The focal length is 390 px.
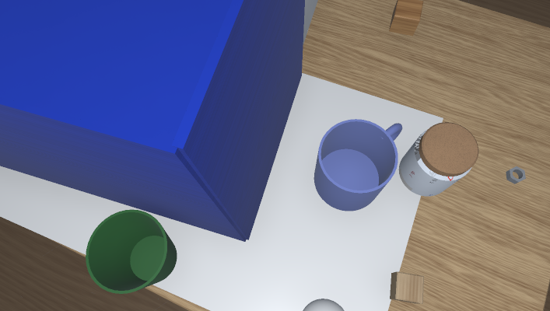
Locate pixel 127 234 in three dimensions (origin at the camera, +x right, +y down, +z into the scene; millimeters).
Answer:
(-184, 98, 490)

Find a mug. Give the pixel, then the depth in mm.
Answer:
[355,163], 545 mm

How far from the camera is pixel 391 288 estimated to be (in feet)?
1.59

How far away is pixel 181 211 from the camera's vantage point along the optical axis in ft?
1.39

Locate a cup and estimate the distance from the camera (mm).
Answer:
(129, 252), 510 mm

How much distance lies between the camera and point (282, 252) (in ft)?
1.68

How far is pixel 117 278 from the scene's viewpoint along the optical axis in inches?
18.06

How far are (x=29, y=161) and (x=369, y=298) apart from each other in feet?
1.38

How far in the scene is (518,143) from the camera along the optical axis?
1.805 feet

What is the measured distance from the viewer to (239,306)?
490 millimetres

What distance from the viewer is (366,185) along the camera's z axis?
0.53 meters

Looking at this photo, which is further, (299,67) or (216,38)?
(299,67)

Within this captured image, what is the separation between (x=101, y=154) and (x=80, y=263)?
1.08 meters

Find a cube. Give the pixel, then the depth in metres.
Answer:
[406,15], 0.586 metres

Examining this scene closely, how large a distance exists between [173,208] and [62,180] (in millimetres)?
181

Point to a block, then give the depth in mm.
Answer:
(407, 288), 461 mm

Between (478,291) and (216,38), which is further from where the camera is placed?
(478,291)

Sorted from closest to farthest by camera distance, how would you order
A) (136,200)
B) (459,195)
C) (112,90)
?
1. (112,90)
2. (136,200)
3. (459,195)

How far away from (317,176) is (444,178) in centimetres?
14.6

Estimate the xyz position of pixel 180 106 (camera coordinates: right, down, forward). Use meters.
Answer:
(-0.052, -0.027, 0.215)

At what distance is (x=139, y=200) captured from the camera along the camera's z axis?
1.471 feet
